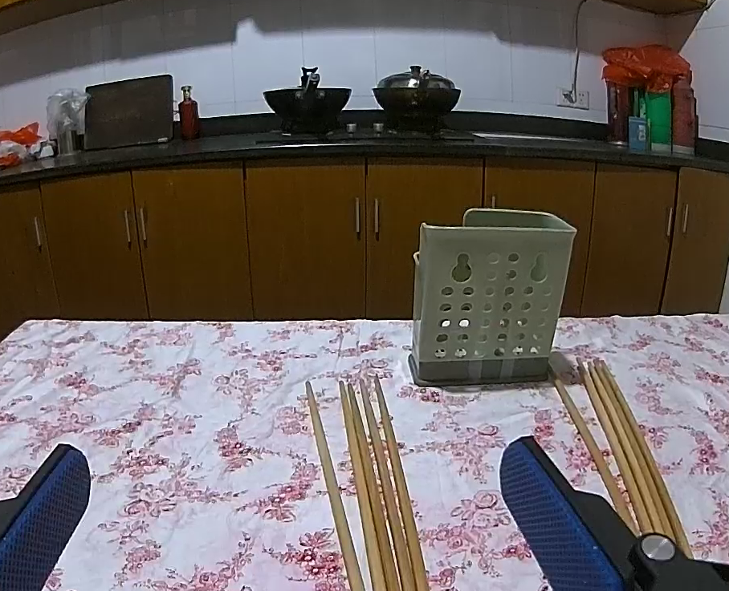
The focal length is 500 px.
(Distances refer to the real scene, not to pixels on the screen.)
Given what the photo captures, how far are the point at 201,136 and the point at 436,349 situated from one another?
1833mm

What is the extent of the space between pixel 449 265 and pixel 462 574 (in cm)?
23.3

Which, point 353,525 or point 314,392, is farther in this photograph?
point 314,392

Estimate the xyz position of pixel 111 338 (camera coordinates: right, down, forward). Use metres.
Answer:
(-0.280, 0.047, 0.500)

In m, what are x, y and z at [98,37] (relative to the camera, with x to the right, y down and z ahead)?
(-1.152, -1.184, 1.773)

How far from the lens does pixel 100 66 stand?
1818 millimetres

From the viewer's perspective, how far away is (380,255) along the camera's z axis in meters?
1.61

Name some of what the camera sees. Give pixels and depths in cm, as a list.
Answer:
- perforated green holder (490, 303): 40.9 cm
- floral tablecloth (153, 393): 40.4 cm

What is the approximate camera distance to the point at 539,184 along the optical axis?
5.109ft

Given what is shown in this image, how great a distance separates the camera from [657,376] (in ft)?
1.46

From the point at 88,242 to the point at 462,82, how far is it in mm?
1616

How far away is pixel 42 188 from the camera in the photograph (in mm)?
1446

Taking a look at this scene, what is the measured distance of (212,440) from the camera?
1.140 feet

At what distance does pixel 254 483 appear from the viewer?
1.011 feet

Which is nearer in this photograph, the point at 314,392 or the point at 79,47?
the point at 314,392

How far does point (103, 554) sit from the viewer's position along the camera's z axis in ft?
0.76

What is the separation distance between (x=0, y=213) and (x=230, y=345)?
1.58m

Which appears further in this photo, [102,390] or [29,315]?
[29,315]
